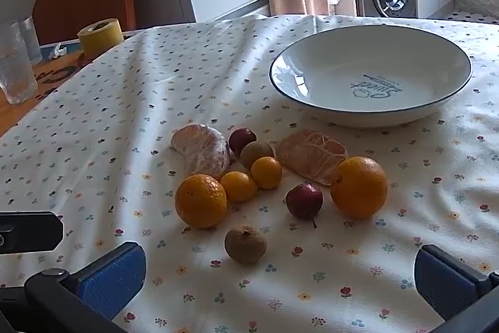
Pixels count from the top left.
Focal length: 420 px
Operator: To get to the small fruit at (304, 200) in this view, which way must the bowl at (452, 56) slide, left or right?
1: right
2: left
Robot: 2
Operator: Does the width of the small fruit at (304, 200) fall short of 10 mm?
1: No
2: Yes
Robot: 1
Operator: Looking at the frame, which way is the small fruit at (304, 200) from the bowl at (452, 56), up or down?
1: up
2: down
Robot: 2
